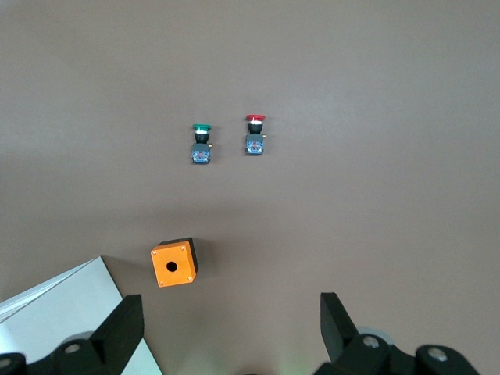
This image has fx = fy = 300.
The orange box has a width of 0.083 meters.
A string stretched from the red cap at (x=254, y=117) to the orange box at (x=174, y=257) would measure 0.322 meters.
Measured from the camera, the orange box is 0.603 meters away.
